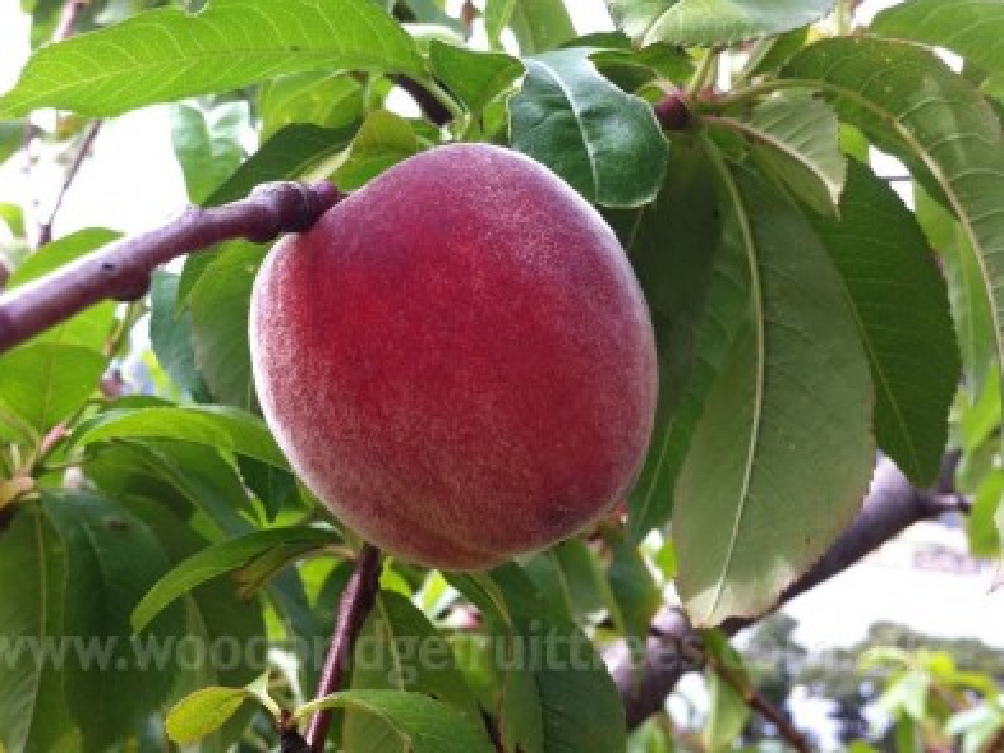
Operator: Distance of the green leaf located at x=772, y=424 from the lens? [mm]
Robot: around 403 mm
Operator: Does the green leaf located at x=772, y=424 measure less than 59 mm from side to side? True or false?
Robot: true
